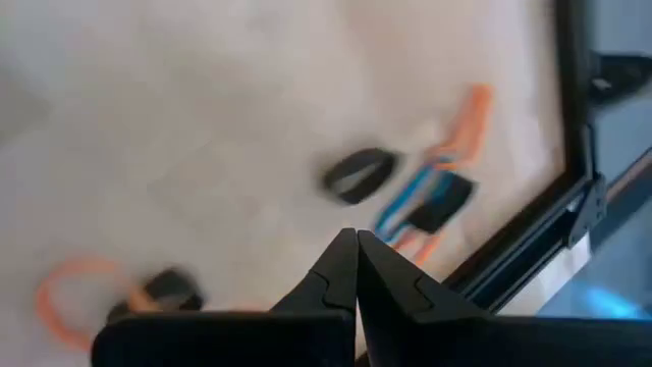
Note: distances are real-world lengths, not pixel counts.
The straight-line distance between the spot at pixel [562, 25] and the spot at pixel [163, 194] is 31.2 cm.
As the crow flies, the spot at pixel [45, 304] to the spot at pixel [529, 121] is 36.4 cm.
The actual distance between the spot at pixel [526, 118] and the spot at pixel [57, 76] is close to 32.3 cm.
Between the spot at pixel [45, 304] and the spot at pixel [529, 121], the one more in the foreground is the spot at pixel [45, 304].
